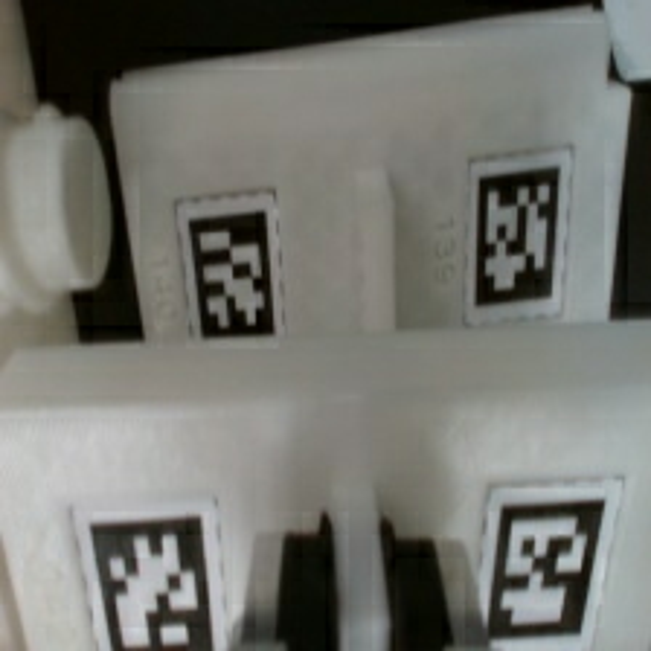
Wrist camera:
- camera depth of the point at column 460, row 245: 11.9 centimetres
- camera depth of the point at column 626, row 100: 11.1 centimetres
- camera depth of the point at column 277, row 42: 11.9 centimetres
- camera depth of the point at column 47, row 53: 12.0 centimetres
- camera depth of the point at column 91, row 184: 10.2 centimetres
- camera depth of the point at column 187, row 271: 12.2 centimetres
